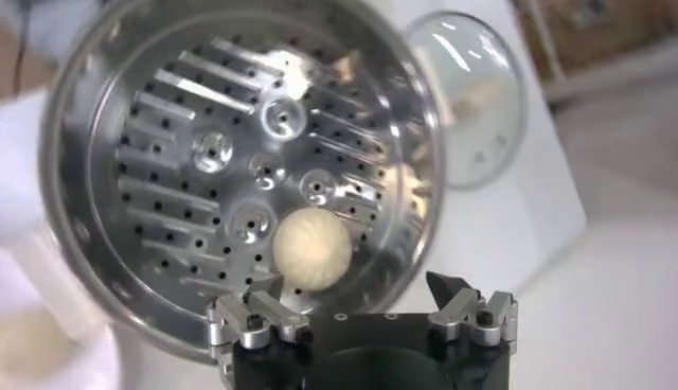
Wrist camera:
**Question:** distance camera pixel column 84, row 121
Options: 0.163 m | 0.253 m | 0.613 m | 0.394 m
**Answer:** 0.253 m

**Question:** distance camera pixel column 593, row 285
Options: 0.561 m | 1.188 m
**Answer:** 0.561 m

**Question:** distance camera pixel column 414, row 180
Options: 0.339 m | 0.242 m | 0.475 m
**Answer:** 0.339 m

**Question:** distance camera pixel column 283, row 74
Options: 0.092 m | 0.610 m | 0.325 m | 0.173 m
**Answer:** 0.325 m

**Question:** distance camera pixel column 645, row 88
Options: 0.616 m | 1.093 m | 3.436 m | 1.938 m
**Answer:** 1.093 m

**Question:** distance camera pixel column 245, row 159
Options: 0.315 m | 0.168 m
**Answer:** 0.315 m

